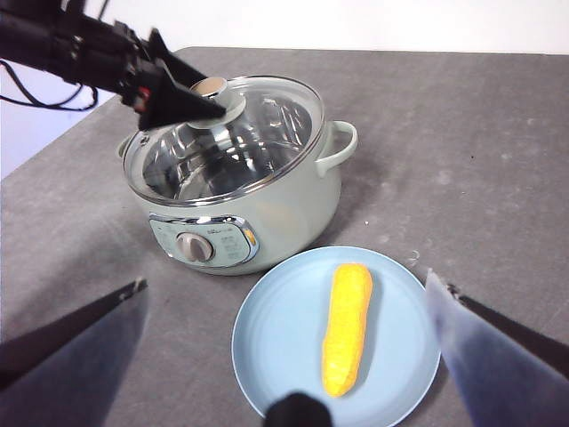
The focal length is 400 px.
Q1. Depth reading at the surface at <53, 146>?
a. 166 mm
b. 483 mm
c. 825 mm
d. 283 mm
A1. c. 825 mm

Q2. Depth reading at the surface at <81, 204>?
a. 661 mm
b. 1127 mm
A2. a. 661 mm

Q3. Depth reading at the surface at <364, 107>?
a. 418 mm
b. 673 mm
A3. b. 673 mm

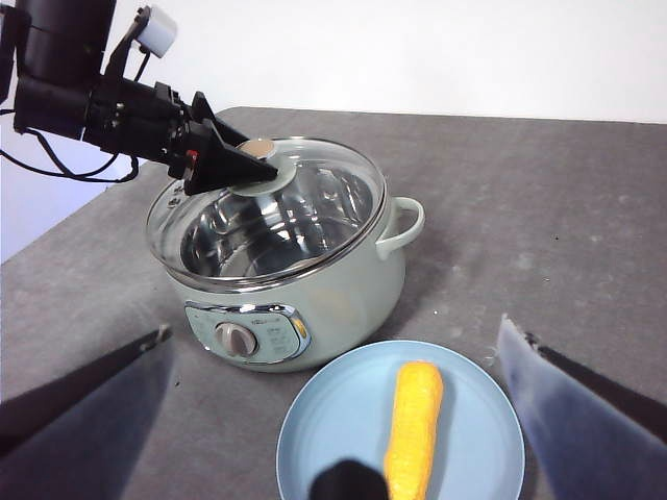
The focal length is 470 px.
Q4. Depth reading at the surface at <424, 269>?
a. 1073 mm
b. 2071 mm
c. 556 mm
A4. c. 556 mm

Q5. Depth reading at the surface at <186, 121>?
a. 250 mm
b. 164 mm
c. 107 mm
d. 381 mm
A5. d. 381 mm

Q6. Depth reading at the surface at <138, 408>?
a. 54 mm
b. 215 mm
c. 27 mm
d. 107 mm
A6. d. 107 mm

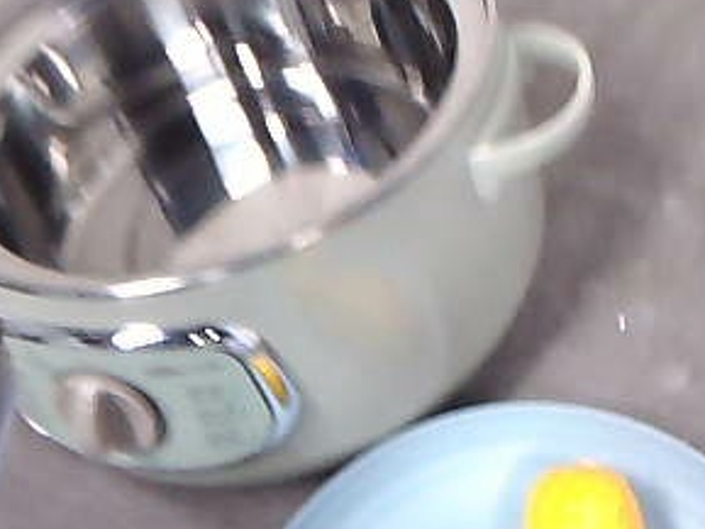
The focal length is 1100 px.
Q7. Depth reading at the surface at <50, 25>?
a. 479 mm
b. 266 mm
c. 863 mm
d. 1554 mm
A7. a. 479 mm

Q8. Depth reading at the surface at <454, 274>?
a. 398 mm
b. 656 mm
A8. a. 398 mm

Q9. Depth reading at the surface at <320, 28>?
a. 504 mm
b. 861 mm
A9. a. 504 mm

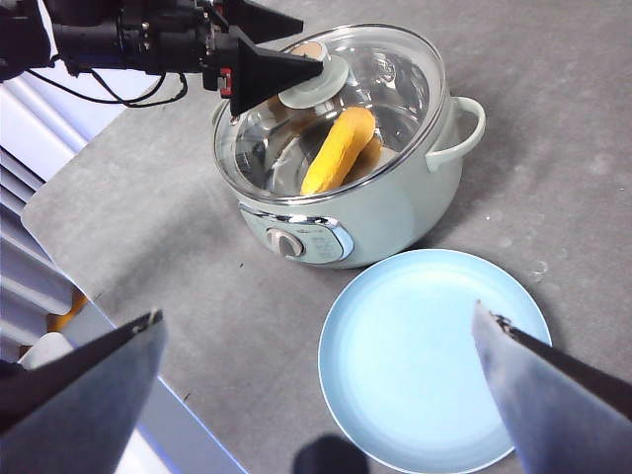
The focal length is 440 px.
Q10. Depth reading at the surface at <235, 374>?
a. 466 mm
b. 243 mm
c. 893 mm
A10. a. 466 mm

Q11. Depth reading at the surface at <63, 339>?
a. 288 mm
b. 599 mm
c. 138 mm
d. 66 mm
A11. b. 599 mm

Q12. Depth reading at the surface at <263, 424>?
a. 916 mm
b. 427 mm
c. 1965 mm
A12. b. 427 mm

